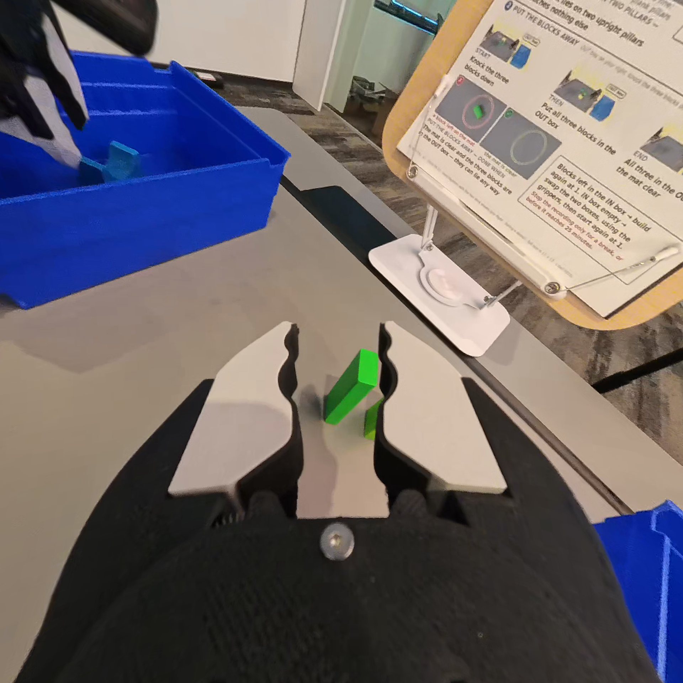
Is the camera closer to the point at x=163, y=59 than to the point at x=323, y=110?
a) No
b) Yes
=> b) Yes
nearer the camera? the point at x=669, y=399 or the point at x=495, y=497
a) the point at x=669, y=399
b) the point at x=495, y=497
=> b) the point at x=495, y=497
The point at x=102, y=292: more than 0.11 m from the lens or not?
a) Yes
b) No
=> a) Yes
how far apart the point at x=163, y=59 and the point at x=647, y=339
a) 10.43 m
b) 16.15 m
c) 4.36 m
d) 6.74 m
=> c) 4.36 m
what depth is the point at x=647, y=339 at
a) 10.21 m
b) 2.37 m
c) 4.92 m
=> b) 2.37 m
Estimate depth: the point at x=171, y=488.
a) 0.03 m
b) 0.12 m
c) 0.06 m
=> c) 0.06 m
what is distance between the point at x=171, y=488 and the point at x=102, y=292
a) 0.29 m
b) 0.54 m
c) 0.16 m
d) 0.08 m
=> a) 0.29 m
